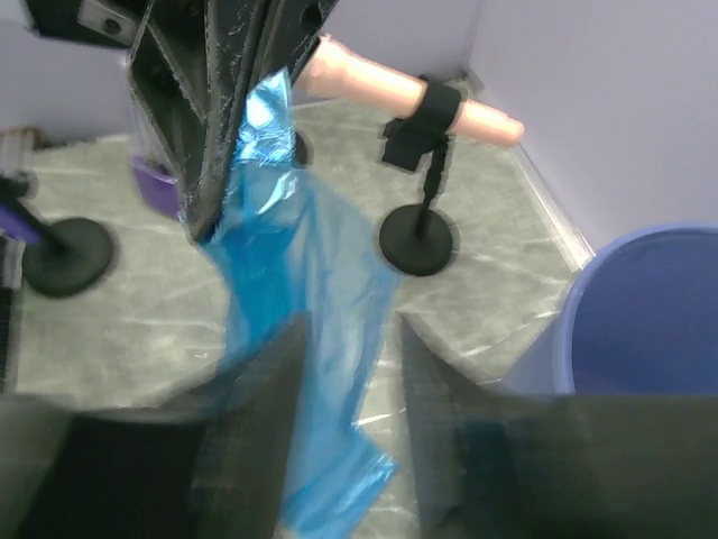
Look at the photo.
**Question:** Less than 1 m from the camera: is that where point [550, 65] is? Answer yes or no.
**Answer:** Yes

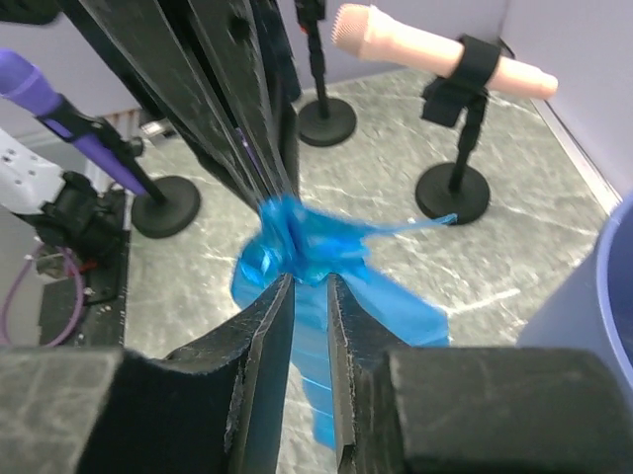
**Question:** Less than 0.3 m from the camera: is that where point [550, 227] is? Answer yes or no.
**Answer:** No

